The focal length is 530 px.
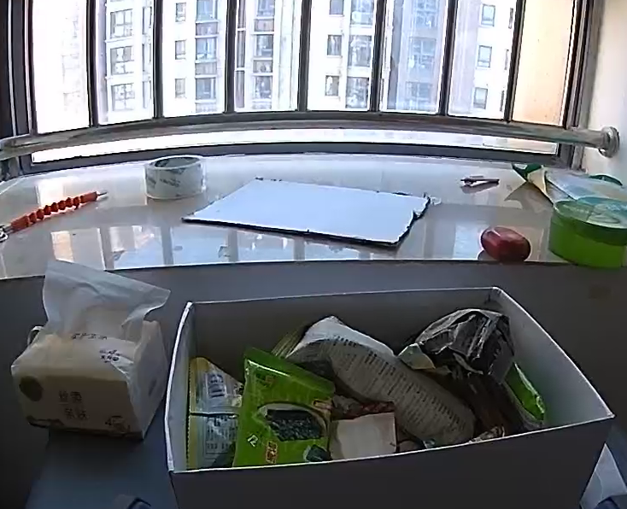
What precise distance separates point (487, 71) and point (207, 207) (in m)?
0.572

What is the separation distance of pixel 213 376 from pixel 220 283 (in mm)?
138

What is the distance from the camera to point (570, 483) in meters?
0.313

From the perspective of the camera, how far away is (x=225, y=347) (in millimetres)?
462

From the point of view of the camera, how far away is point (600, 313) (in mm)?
578

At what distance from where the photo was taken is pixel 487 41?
34.81 inches

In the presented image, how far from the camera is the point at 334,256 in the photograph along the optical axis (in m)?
0.550

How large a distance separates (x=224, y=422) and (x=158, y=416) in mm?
140

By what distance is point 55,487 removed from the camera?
38.8 centimetres

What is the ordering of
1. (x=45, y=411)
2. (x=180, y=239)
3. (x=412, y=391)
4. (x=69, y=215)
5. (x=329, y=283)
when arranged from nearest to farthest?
(x=412, y=391) → (x=45, y=411) → (x=329, y=283) → (x=180, y=239) → (x=69, y=215)

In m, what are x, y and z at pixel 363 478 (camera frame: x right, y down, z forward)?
(0.027, 0.126, 0.277)

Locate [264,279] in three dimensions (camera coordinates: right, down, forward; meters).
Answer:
(-0.050, 0.025, 0.536)

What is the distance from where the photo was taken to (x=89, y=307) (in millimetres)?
482

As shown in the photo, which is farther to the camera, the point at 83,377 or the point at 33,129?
the point at 33,129

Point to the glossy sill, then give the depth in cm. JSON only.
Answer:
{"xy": [250, 247], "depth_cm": 57.3}

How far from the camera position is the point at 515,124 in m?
0.925

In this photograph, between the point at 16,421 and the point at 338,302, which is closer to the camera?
the point at 338,302

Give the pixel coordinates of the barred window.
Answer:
(292, 14)

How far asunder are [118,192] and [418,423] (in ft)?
2.028
